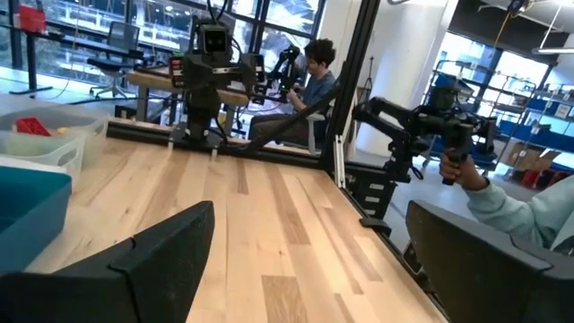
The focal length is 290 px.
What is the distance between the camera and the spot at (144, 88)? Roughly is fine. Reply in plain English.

Maybe 1.9 m.

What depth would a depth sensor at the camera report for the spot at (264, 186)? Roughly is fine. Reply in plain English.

0.6 m, roughly.

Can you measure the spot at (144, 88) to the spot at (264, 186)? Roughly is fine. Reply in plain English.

About 1.6 m apart.

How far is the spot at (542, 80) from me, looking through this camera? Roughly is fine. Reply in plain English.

Roughly 4.3 m.

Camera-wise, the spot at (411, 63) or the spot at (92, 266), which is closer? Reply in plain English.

Going with the spot at (92, 266).

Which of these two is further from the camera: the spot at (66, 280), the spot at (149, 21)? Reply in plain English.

The spot at (149, 21) is farther.

